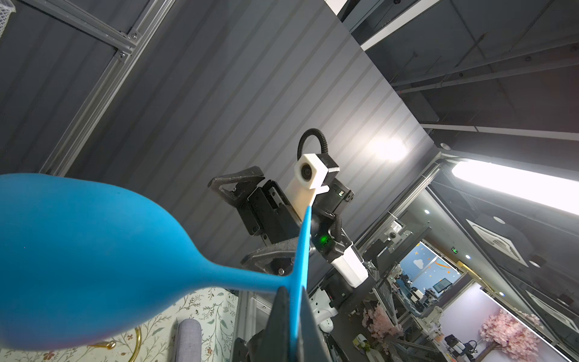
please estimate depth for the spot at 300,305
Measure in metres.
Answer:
Estimated at 0.079 m.
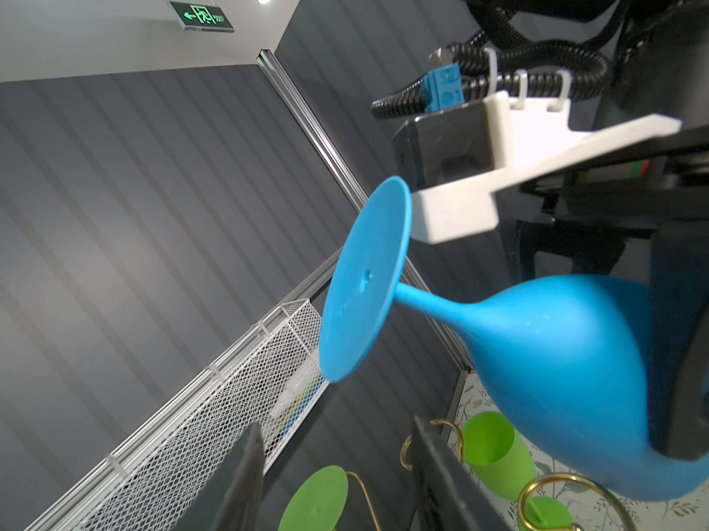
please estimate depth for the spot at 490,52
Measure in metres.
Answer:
Estimated at 0.127 m.
